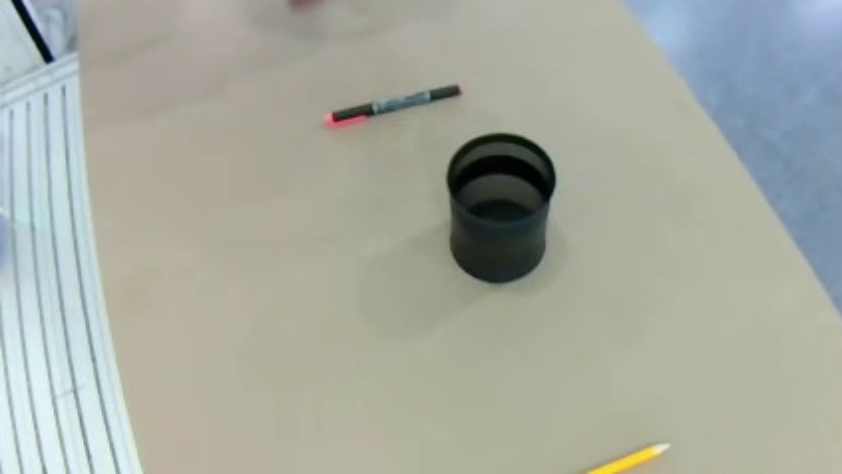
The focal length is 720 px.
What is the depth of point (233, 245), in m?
0.611
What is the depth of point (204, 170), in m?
0.643
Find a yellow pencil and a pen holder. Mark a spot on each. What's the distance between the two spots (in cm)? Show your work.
Yellow pencil: at (647, 453), depth: about 54.4 cm
Pen holder: at (502, 178), depth: about 59.6 cm
Gap in the image plane: about 24.7 cm
Depth gap = 59.6 - 54.4 = 5.2 cm
Total distance = sqrt(gap in the image plane^2 + depth gap^2) = sqrt(24.7^2 + 5.2^2) = 25.2 cm
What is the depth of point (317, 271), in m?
0.604
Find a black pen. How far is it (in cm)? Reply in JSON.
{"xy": [351, 114], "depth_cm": 66.4}
